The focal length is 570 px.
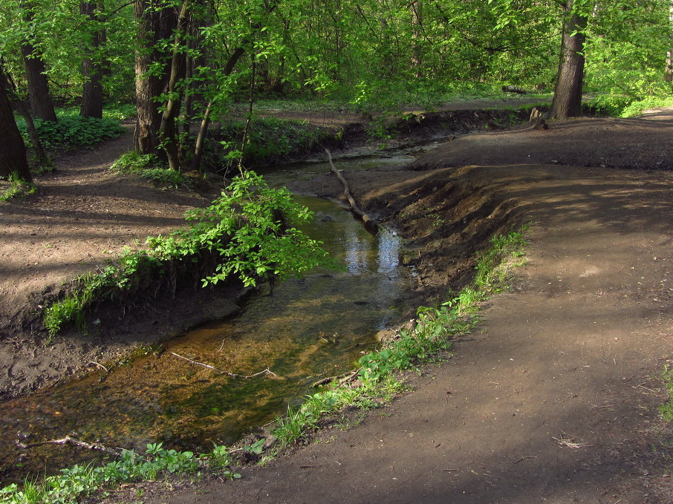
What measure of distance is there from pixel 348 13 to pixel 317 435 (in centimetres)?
611

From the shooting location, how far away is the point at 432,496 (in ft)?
12.0

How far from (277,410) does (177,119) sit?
21.5ft

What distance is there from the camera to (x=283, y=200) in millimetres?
7478

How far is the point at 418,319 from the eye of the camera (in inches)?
300

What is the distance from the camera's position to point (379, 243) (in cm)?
1187

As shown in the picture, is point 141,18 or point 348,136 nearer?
point 141,18

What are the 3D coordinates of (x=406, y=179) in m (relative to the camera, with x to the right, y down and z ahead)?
(1.84, -1.92, 14.94)

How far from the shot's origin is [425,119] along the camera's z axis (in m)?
23.1

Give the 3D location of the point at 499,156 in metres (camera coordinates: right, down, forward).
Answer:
(4.14, -2.44, 14.49)

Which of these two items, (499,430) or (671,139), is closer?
(499,430)

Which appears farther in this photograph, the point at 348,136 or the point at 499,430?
the point at 348,136

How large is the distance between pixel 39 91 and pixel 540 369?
14.6 meters

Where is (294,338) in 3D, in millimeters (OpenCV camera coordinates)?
(-571, 1178, 7668)

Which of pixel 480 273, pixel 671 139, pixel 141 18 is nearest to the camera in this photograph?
pixel 480 273

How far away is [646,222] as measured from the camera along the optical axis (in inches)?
347

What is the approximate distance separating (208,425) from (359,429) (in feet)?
6.54

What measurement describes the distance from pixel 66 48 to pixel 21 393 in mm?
4413

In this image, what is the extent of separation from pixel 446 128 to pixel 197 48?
1574 centimetres

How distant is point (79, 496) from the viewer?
3849mm

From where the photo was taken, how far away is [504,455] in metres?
4.03

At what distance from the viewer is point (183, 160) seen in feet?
38.7

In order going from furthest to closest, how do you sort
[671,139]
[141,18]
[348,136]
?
1. [348,136]
2. [671,139]
3. [141,18]
